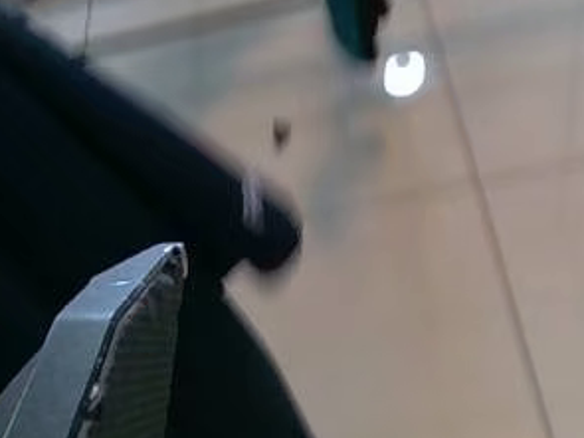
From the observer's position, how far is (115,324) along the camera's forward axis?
0.291ft

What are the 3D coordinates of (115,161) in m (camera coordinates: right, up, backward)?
(-0.073, 0.025, -0.341)

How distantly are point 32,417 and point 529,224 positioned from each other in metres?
0.88

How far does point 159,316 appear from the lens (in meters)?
0.10

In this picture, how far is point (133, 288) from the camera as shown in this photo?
0.323ft

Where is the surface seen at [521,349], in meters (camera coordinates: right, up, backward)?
(0.242, -0.136, -0.835)

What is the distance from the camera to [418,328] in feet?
2.84

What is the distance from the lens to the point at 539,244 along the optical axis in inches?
34.94

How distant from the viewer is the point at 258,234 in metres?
0.37

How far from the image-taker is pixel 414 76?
1.06m

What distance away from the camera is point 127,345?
0.09 metres

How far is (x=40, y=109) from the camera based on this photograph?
0.32 m

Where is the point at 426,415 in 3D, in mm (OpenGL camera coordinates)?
(138, -198, -822)
